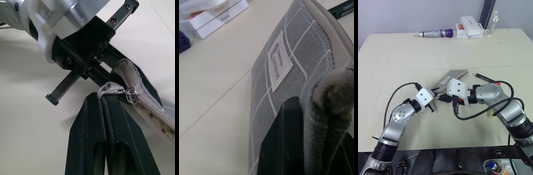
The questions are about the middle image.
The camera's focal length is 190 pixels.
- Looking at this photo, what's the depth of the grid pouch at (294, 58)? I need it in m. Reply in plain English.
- Along the camera's viewing axis, the grid pouch at (294, 58) is 0.122 meters out.
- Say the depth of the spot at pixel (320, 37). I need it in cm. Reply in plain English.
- Measured from the camera, the spot at pixel (320, 37) is 9.8 centimeters away.
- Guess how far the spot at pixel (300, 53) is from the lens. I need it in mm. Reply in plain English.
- Looking through the camera, the spot at pixel (300, 53) is about 115 millimeters away.
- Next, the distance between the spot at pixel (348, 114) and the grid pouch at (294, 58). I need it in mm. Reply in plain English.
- Between the spot at pixel (348, 114) and the grid pouch at (294, 58), the distance is 72 millimeters.
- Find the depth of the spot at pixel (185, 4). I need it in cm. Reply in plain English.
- The z-distance from the camera to the spot at pixel (185, 4) is 55.4 centimeters.
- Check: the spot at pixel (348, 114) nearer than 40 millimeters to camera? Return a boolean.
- false
